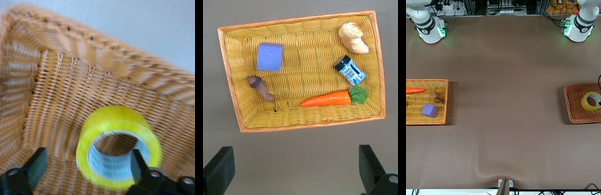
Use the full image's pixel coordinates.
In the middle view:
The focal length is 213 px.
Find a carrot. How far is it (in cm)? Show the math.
Location: (327, 99)
Endpoints: (306, 99), (350, 97)
Apparent size = √((350 - 306)² + (99 - 97)²) = 44 px
Real size ≈ 12.1 cm
Depth = focal length · real size / apparent size = 213 · 12.1 / 44 = 58.6 cm
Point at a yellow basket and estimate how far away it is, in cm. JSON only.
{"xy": [299, 125], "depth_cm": 56.8}
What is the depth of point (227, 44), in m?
0.537
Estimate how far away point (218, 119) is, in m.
0.635
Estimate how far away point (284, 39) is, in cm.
58.8
